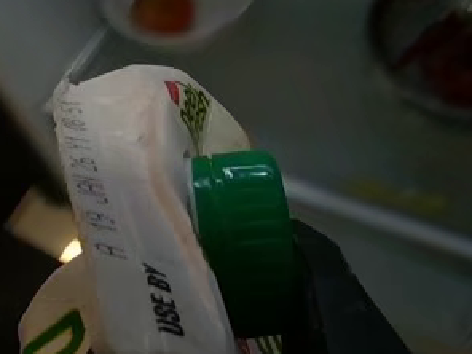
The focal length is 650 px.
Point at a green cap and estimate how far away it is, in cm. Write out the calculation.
Pixel: (239, 208)
Endpoints: (231, 153), (261, 335)
Apparent span = √((261 - 231)² + (335 - 153)²) = 184 px
Actual span ≈ 2.5 cm
Depth = focal length × actual span / apparent span = 650 × 2.5 / 184 = 8.8 cm
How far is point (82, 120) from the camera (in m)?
0.093
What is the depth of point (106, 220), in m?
0.075
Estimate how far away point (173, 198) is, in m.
0.082
